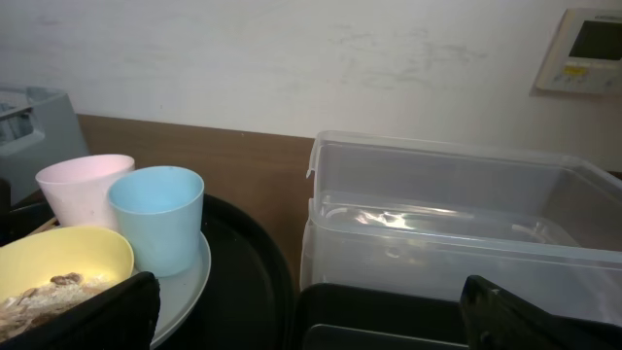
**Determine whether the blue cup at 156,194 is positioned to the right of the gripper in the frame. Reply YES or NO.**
NO

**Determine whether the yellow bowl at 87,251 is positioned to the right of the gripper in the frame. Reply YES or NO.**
NO

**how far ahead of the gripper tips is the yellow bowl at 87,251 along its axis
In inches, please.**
5.7

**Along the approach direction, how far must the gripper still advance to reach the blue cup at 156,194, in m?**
0.188

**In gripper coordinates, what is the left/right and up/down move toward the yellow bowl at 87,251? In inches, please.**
7.6 to the left, then 4.0 down

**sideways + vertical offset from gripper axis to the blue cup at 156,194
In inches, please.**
5.7 to the left, then 2.7 down

